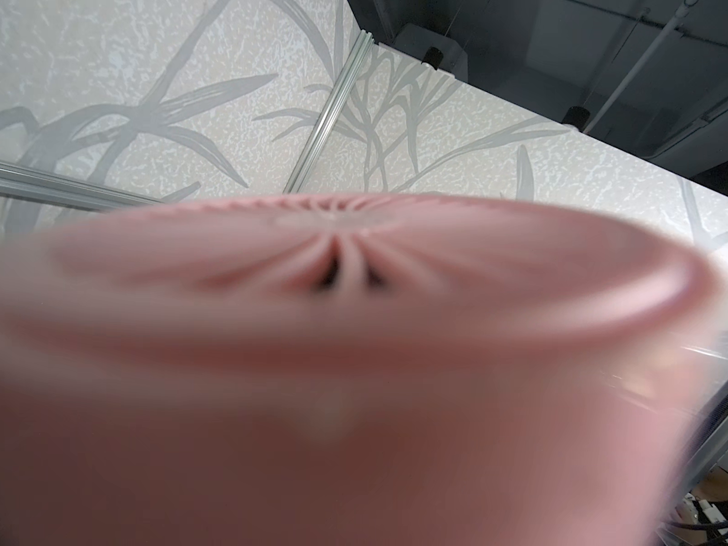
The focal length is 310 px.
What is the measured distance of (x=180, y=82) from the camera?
501 millimetres

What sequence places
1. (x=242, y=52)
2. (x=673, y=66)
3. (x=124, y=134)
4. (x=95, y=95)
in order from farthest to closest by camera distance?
1. (x=673, y=66)
2. (x=242, y=52)
3. (x=124, y=134)
4. (x=95, y=95)

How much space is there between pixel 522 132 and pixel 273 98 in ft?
1.84

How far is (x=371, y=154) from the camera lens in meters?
0.82

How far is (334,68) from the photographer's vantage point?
2.576 feet

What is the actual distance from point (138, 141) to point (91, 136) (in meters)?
0.07

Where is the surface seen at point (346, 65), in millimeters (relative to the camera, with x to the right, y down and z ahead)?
(-47, -518, 810)

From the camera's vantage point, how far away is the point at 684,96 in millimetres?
2812

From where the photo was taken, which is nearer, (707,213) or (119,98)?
(119,98)

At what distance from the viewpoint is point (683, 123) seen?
2819 millimetres

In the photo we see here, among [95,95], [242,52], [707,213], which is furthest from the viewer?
[707,213]

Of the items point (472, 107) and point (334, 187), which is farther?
point (334, 187)

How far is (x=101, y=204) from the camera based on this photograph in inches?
18.07

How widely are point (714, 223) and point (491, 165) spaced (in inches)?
16.12

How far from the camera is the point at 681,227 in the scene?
61.4 cm

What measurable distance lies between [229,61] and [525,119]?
0.63 metres

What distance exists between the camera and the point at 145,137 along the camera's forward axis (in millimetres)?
500

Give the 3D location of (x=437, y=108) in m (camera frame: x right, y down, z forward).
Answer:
(0.179, -0.382, 0.764)

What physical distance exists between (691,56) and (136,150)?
392.5 cm

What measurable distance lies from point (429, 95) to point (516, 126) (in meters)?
0.22

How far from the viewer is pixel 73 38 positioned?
0.37m

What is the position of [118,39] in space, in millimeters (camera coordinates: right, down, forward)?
(-341, -303, 409)

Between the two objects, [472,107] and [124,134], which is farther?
[472,107]
